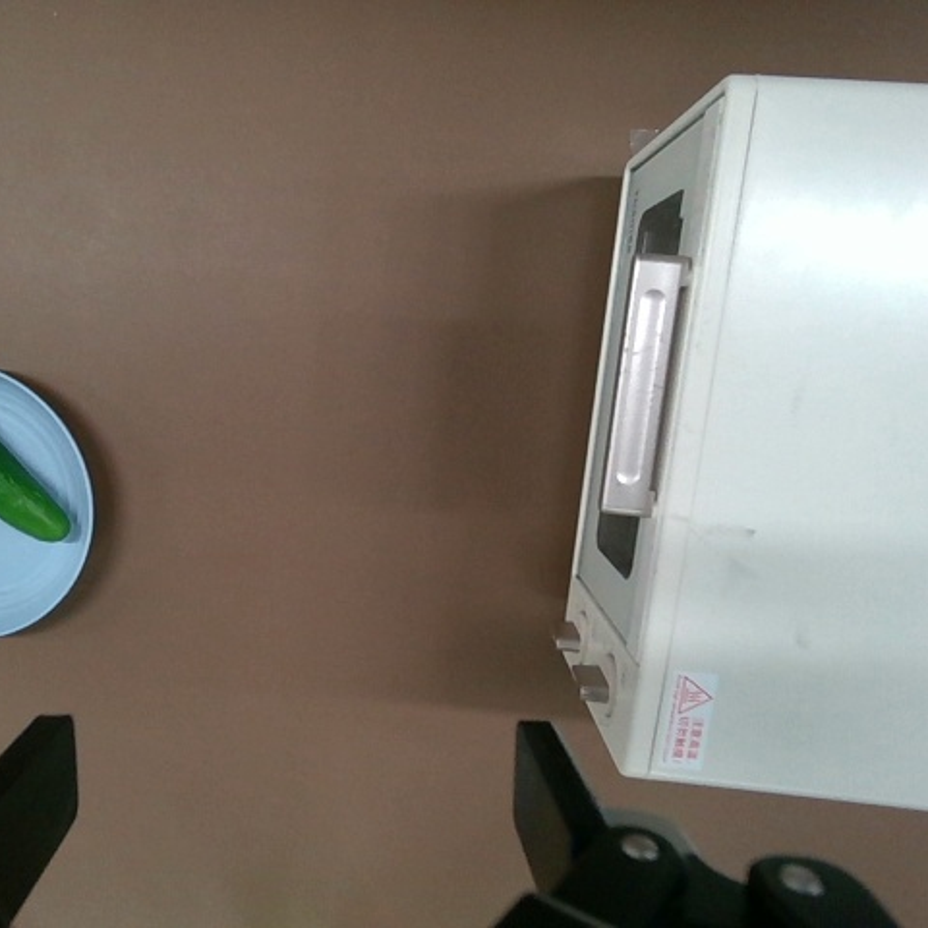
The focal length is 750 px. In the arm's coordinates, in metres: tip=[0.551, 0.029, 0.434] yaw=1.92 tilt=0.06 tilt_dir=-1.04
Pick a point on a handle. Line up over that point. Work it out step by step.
Handle: at (660, 275)
Going straight down, the gripper lands at: (380, 455)
Gap right in the picture ≈ 0.148 m
Gap up in the picture ≈ 0.114 m
Picture right, in the arm's axes = (cos(yaw), sin(yaw)) = (cos(1.92), sin(1.92)) = (-0.342, 0.940)
Picture up, in the arm's axes = (-sin(yaw), cos(yaw)) = (-0.940, -0.342)
Move = gap right × picture right + gap up × picture up = 0.148 × (-0.342, 0.940) + 0.114 × (-0.940, -0.342) = (-0.158, 0.100) m
Goal = tip + move = (0.551, 0.029) + (-0.158, 0.100) = (0.393, 0.129) m
Length of the move = √((-0.158)² + 0.100²) = 0.187 m
Lined up before moving (within 0.02 m)? 0.187 ≥ 0.02, so no
